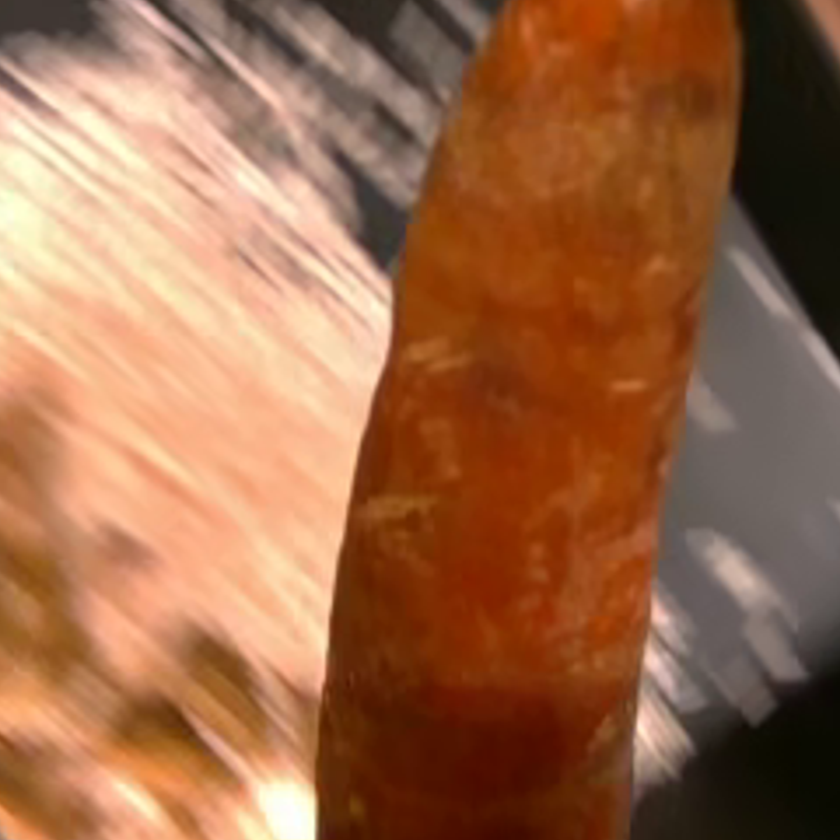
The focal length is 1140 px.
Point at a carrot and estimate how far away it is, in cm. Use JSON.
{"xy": [498, 565], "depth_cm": 7.0}
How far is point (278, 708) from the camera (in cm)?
18.3
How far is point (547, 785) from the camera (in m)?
0.072
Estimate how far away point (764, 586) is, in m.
0.193
